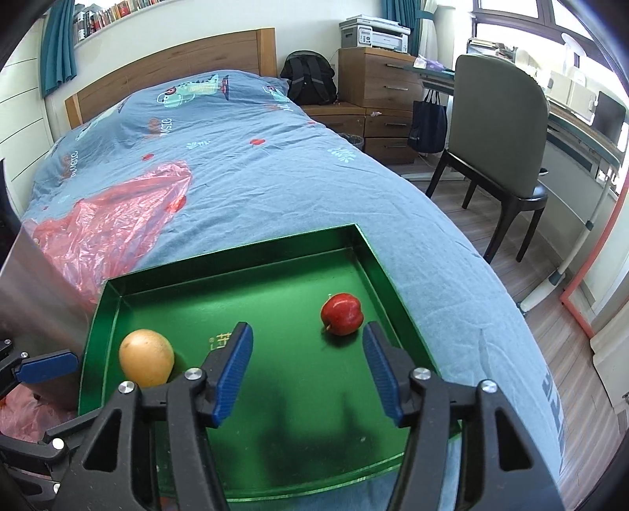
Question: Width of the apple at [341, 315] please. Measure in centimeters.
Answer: 3.2 cm

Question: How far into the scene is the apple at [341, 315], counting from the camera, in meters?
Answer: Somewhere near 0.182 m.

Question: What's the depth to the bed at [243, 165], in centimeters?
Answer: Somewhere near 44.2 cm.

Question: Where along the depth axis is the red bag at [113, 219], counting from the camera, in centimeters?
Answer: 33.1 cm, roughly.

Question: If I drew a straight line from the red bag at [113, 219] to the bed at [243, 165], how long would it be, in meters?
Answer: Roughly 0.276 m.

